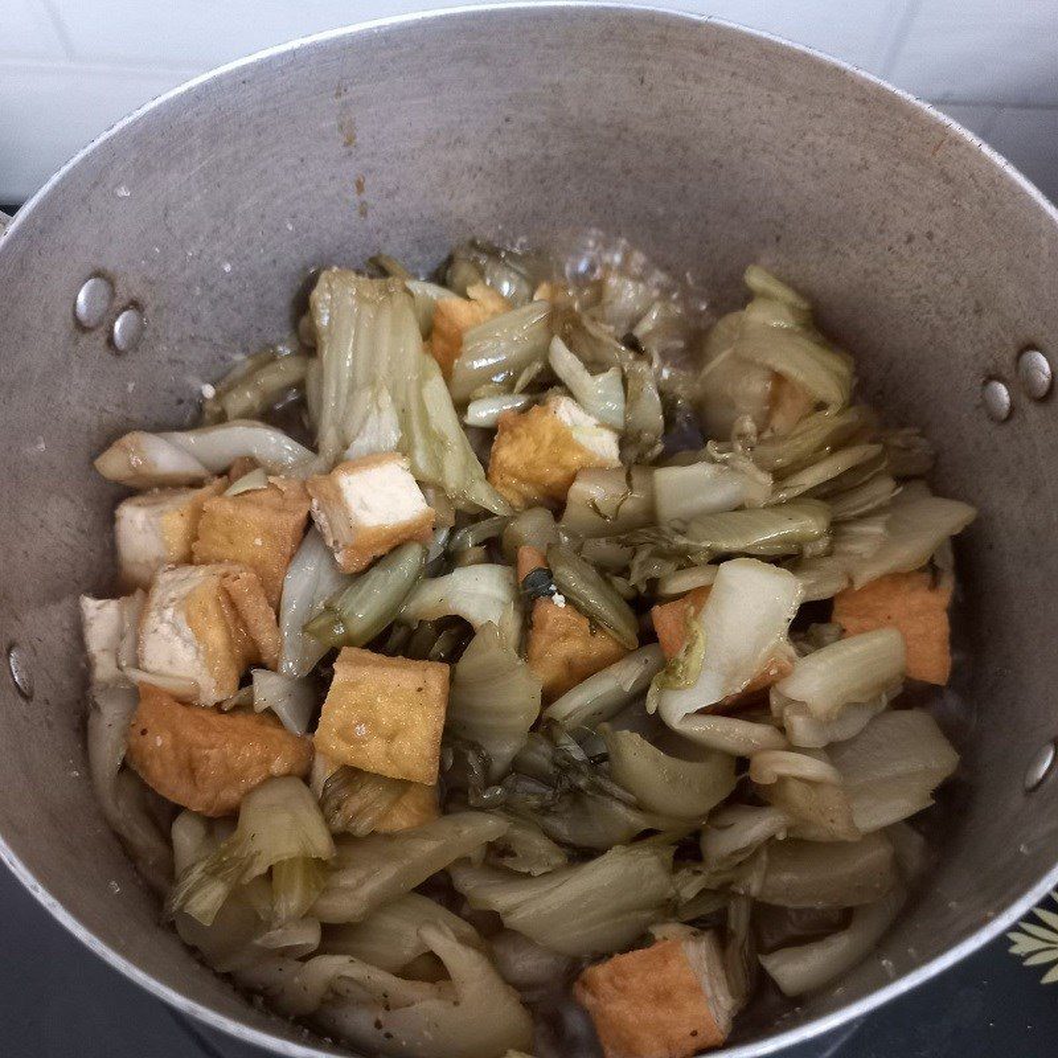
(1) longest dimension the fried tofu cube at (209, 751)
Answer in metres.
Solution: It's 0.040 meters long.
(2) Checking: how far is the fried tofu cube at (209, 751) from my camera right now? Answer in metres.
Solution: About 0.329 meters from the camera.
